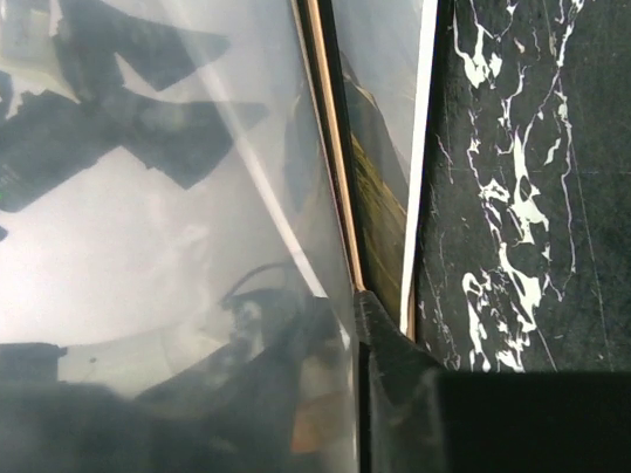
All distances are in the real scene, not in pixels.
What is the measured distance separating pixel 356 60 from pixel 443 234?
0.112m

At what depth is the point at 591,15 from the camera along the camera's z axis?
0.114m

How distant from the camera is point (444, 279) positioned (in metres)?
0.272

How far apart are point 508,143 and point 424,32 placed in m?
0.054

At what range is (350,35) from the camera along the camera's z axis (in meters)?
0.286

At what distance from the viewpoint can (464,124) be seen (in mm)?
193

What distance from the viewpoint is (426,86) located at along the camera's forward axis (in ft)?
0.656

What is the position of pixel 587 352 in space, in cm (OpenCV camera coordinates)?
(8.9, 3.8, 15.9)

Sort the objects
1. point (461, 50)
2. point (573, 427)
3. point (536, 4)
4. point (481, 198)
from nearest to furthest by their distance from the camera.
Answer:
1. point (573, 427)
2. point (536, 4)
3. point (461, 50)
4. point (481, 198)

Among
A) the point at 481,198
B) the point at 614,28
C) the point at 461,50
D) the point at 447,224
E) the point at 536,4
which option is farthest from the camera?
the point at 447,224

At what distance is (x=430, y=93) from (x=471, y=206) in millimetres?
50

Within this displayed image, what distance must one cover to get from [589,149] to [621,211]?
1.8 centimetres

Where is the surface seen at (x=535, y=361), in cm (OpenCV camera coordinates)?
(8.8, 5.0, 19.7)

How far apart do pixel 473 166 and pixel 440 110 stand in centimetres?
3.0

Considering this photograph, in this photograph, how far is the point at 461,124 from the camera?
19.6 centimetres

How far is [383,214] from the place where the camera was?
0.333 metres

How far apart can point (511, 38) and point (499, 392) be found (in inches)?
5.55

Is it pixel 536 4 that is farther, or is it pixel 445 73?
pixel 445 73

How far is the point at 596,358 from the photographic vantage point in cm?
15.5

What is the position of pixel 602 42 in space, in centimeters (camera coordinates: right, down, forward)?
(6.7, -4.5, 11.3)

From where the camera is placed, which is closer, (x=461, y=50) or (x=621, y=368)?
(x=621, y=368)

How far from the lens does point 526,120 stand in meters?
0.152
